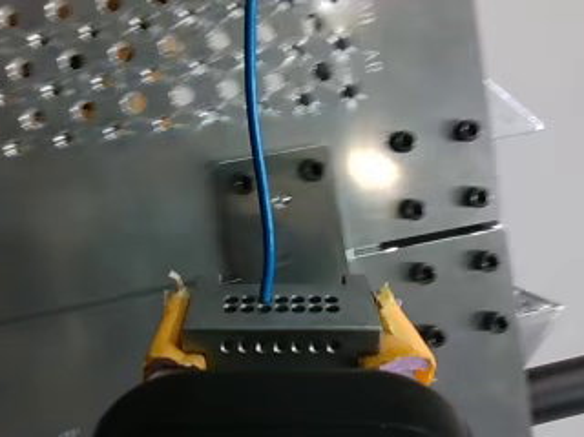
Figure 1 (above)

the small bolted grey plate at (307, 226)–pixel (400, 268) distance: 0.05 m
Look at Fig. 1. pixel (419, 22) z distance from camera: 0.24 m
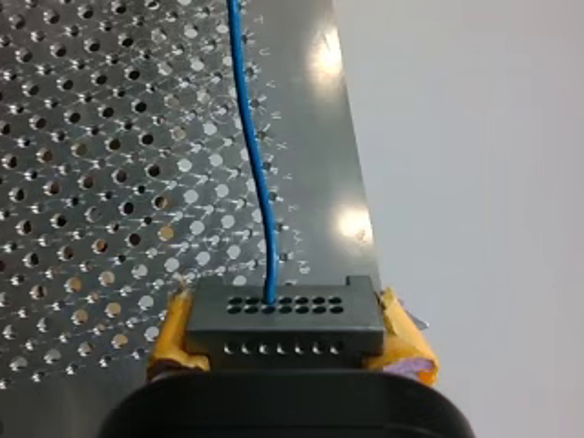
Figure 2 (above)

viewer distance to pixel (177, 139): 0.34 m
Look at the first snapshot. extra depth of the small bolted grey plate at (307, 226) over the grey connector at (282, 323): 0.12 m
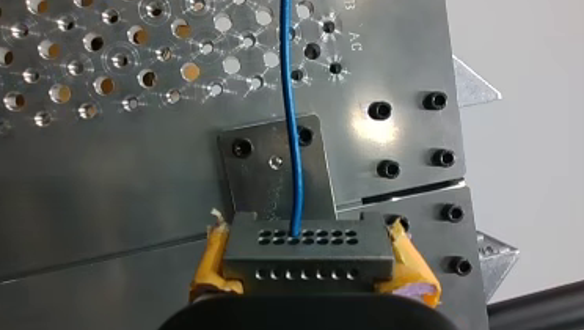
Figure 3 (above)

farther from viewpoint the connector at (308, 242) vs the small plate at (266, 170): the small plate
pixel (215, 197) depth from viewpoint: 0.24 m
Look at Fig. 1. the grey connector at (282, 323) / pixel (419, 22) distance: 0.17 m
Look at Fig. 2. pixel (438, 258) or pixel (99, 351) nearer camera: pixel (99, 351)
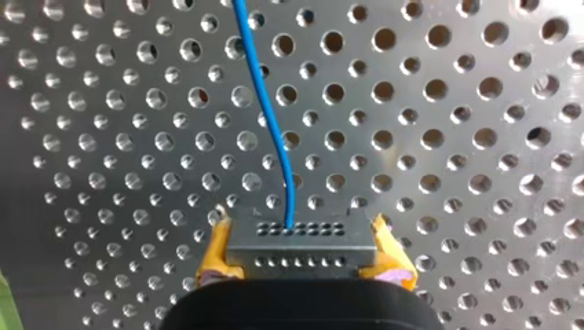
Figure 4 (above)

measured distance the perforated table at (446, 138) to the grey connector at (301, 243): 0.09 m
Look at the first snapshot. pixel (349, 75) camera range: 0.24 m
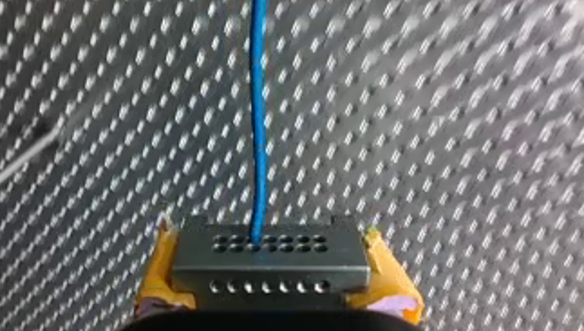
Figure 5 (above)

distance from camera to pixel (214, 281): 0.11 m
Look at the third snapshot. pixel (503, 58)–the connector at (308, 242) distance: 0.22 m
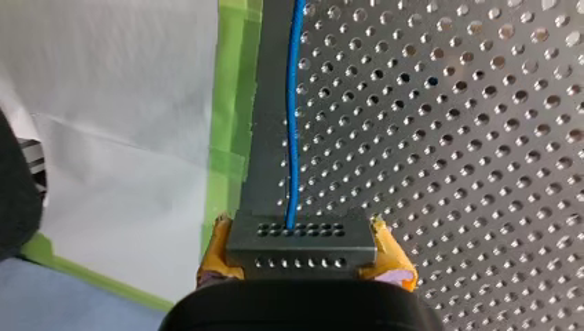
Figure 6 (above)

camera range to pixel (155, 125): 0.43 m
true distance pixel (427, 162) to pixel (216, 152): 0.20 m
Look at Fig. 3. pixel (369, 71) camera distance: 0.24 m
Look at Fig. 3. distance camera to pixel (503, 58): 0.28 m
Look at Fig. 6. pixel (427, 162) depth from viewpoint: 0.33 m
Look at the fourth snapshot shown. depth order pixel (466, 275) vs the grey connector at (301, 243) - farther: pixel (466, 275)
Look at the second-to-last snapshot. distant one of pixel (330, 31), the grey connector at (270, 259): pixel (330, 31)
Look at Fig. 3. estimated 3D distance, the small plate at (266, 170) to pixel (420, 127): 0.08 m
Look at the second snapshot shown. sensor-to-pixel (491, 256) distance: 0.41 m
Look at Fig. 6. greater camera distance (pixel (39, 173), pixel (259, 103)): pixel (39, 173)
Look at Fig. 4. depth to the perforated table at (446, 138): 0.17 m
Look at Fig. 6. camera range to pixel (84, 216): 0.53 m
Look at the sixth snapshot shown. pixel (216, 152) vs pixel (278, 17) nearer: pixel (278, 17)
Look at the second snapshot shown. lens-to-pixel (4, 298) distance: 0.33 m
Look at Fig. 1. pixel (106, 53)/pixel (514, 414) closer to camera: pixel (106, 53)
